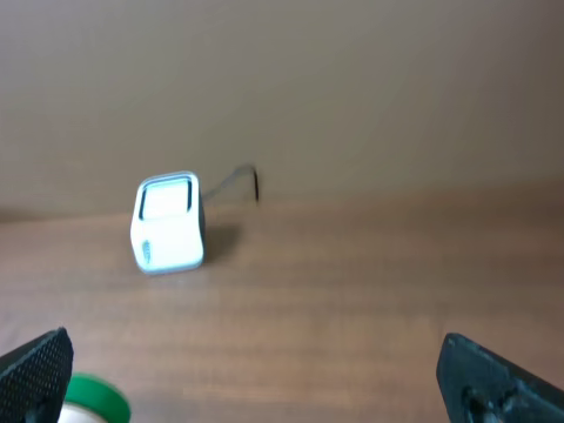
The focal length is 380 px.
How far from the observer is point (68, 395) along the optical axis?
0.779ft

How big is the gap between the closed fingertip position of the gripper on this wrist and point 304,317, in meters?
0.296

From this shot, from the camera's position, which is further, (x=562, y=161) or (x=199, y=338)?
(x=562, y=161)

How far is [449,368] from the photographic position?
9.3 centimetres

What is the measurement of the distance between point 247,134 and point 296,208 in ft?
0.461

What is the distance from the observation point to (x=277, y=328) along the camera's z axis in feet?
1.218

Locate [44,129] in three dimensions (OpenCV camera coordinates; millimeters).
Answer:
(-415, -143, 633)

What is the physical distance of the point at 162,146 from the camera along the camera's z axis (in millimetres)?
625

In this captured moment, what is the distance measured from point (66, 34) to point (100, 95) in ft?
0.324

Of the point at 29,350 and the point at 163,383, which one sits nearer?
the point at 29,350

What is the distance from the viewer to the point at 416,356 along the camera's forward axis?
1.061ft

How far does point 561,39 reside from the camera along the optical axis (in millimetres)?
501

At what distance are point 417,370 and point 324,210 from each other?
308 millimetres

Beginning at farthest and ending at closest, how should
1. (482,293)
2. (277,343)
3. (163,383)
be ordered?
(482,293) > (277,343) > (163,383)

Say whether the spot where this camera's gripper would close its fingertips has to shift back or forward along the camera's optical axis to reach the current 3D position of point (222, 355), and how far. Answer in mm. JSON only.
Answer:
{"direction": "forward", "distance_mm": 252}

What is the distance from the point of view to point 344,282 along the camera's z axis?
423mm

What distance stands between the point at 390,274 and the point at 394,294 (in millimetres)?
33

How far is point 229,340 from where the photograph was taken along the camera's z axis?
36.3 cm

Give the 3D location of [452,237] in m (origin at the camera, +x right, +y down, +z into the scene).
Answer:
(0.206, 0.032, 0.477)

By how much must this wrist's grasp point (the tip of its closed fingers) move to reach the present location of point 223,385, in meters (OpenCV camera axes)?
(-0.042, 0.111, 0.221)

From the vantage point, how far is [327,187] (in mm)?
631

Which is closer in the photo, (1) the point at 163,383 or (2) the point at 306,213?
(1) the point at 163,383

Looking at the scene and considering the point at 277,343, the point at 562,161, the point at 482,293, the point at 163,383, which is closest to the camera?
the point at 163,383

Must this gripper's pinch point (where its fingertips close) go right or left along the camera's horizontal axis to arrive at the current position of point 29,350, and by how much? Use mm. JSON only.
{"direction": "left", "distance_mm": 45}

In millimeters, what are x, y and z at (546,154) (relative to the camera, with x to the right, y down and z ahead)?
(380, -82, 572)

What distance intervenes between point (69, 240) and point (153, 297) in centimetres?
27.2

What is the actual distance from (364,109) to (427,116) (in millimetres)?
89
